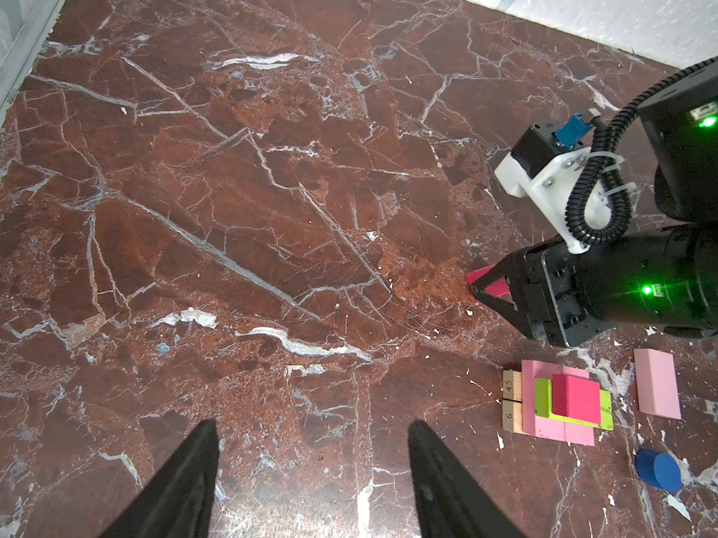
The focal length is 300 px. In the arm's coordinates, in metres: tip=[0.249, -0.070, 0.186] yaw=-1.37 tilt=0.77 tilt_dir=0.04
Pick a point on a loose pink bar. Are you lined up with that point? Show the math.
Loose pink bar: pixel (656, 384)
Going straight down, the gripper lands at: (280, 393)
Gap right in the image ≈ 0.377 m
Gap up in the image ≈ 0.003 m
Image right, in the arm's axes = (cos(yaw), sin(yaw)) = (cos(-1.37), sin(-1.37)) = (0.199, -0.980)
Image up, in the arm's axes = (-sin(yaw), cos(yaw)) = (0.980, 0.199)
Move = gap right * image right + gap up * image up = 0.377 * (0.199, -0.980) + 0.003 * (0.980, 0.199) = (0.078, -0.369) m
Target = tip + move = (0.249, -0.070) + (0.078, -0.369) = (0.327, -0.439) m
Distance to move = sqrt(0.078^2 + (-0.369)^2) = 0.377 m
Lined up (within 0.02 m)? 0.377 >= 0.02, so no
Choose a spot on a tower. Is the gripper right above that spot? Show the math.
Tower: pixel (559, 402)
Going straight down, the gripper lands at: (280, 393)
Gap right in the image ≈ 0.222 m
Gap up in the image ≈ -0.005 m
Image right, in the arm's axes = (cos(yaw), sin(yaw)) = (cos(-1.37), sin(-1.37)) = (0.199, -0.980)
Image up, in the arm's axes = (-sin(yaw), cos(yaw)) = (0.980, 0.199)
Move = gap right * image right + gap up * image up = 0.222 * (0.199, -0.980) + (-0.005) * (0.980, 0.199) = (0.039, -0.219) m
Target = tip + move = (0.249, -0.070) + (0.039, -0.219) = (0.288, -0.289) m
Distance to move = sqrt(0.039^2 + (-0.219)^2) = 0.222 m
Lined up (within 0.02 m)? 0.222 >= 0.02, so no
